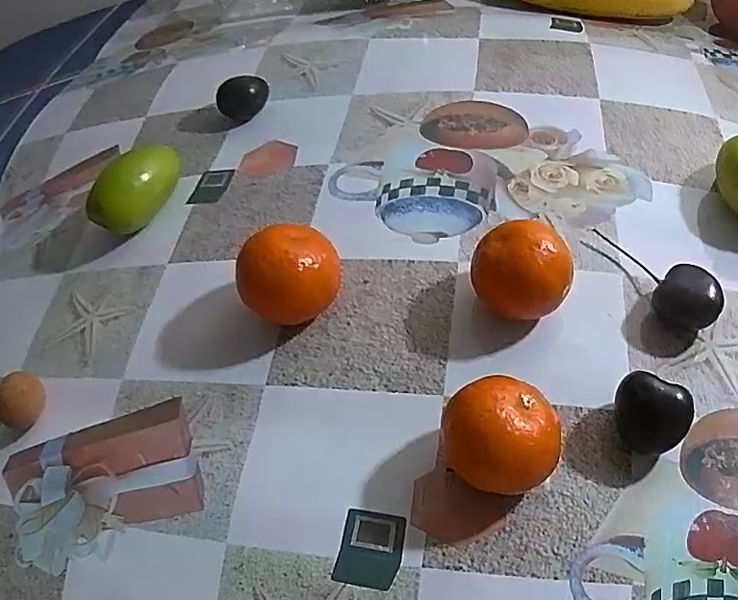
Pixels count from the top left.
- What's the as-the-crow-flies distance from pixel (x=89, y=134) to pixel (x=93, y=56), in inches?
- Around 6.2 inches, point to point.
- What's the as-the-crow-flies distance from pixel (x=102, y=12) to pixel (x=47, y=125), in inches?
- Around 9.9 inches, point to point.
- What's the as-the-crow-flies distance from pixel (x=367, y=549) to pixel (x=188, y=314), in inches?
- Around 5.2 inches, point to point.
- Work out how far pixel (x=188, y=314) is from the camera's viewpoint. Report lengths in inches.
- About 9.8 inches.
- Is pixel (x=89, y=134) nearer to the point the photo was taken from than pixel (x=617, y=346)? True or false?
- false
- Would you say pixel (x=102, y=12) is behind pixel (x=367, y=549), depth-wise, from the camera's view? True or false?
- true
- Report the depth value at pixel (x=47, y=125). Report lengths in inches.
- 15.0 inches from the camera.
- How far off is pixel (x=93, y=56) from whoever took this picture, in inches?
- 18.1 inches from the camera.
